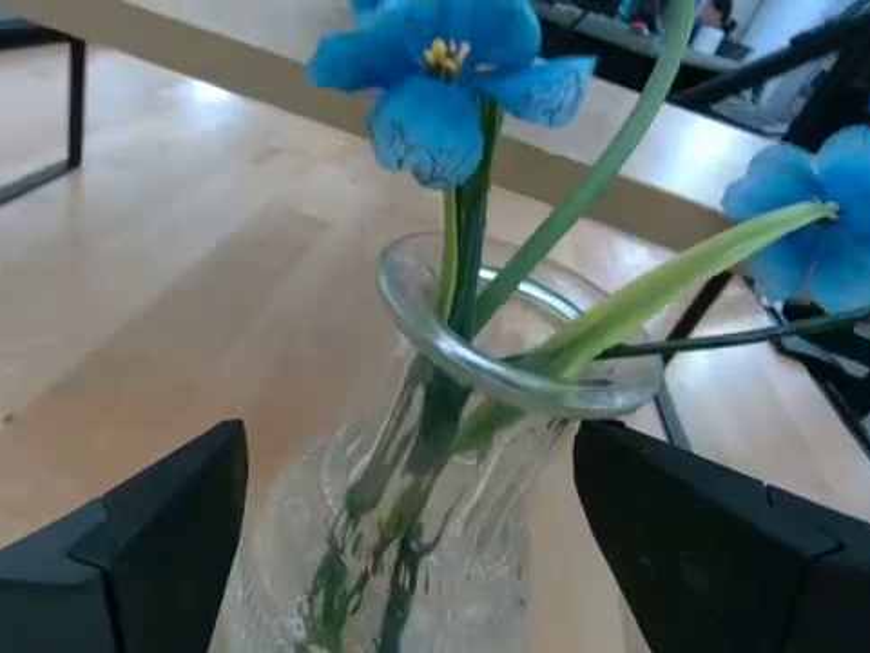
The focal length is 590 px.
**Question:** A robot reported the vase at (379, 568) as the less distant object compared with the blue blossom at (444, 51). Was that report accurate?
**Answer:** no

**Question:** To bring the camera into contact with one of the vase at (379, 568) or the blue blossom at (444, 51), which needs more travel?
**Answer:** the vase

